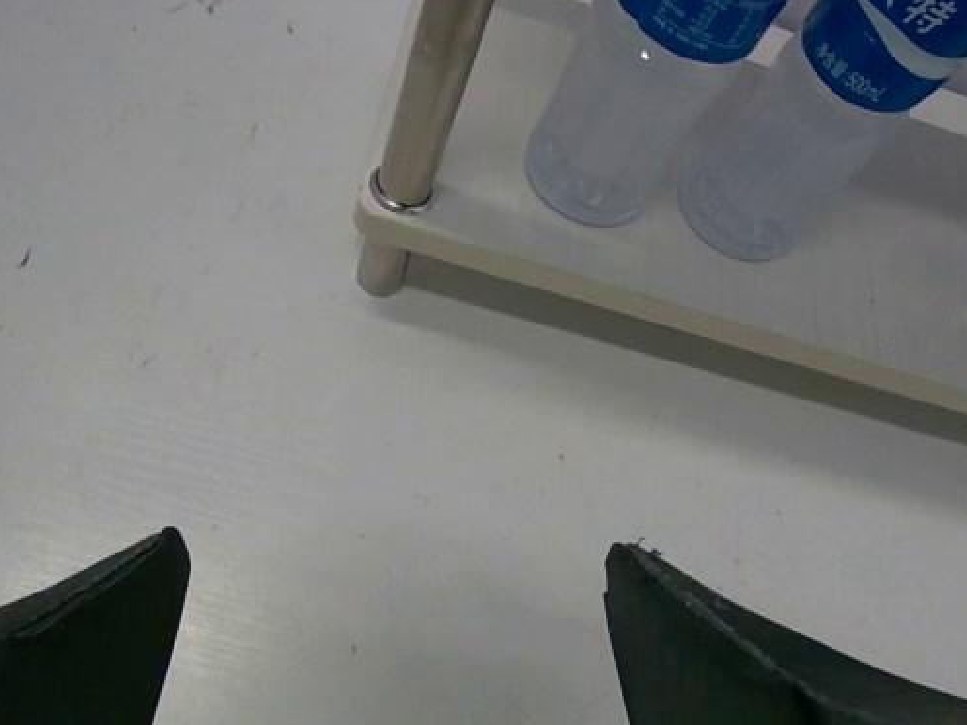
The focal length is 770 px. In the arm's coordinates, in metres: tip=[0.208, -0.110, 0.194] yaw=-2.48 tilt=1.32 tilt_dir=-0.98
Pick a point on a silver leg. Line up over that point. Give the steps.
Silver leg: pixel (451, 22)
Going straight down, the gripper lands at: (291, 691)
Gap right in the picture ~ 0.020 m
Gap up in the picture ~ 0.203 m
Picture right, in the arm's axes = (cos(yaw), sin(yaw)) = (cos(-2.48), sin(-2.48)) = (-0.789, -0.614)
Picture up, in the arm's axes = (-sin(yaw), cos(yaw)) = (0.614, -0.789)
Move = gap right * picture right + gap up * picture up = 0.020 * (-0.789, -0.614) + 0.203 * (0.614, -0.789) = (0.109, -0.172) m
Target = tip + move = (0.208, -0.110) + (0.109, -0.172) = (0.317, -0.282) m
Distance to move = sqrt(0.109**2 + (-0.172)**2) = 0.204 m
Lined up before moving (within 0.02 m)? 0.204 >= 0.02, so no
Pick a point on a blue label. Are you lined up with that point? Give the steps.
Blue label: pixel (706, 28)
Going straight down, the gripper lands at: (291, 691)
Gap right in the picture ~ 0.110 m
Gap up in the picture ~ 0.210 m
Picture right, in the arm's axes = (cos(yaw), sin(yaw)) = (cos(-2.48), sin(-2.48)) = (-0.789, -0.614)
Picture up, in the arm's axes = (-sin(yaw), cos(yaw)) = (0.614, -0.789)
Move = gap right * picture right + gap up * picture up = 0.110 * (-0.789, -0.614) + 0.210 * (0.614, -0.789) = (0.042, -0.233) m
Target = tip + move = (0.208, -0.110) + (0.042, -0.233) = (0.250, -0.343) m
Distance to move = sqrt(0.042**2 + (-0.233)**2) = 0.237 m
Lined up (within 0.02 m)? 0.237 >= 0.02, so no
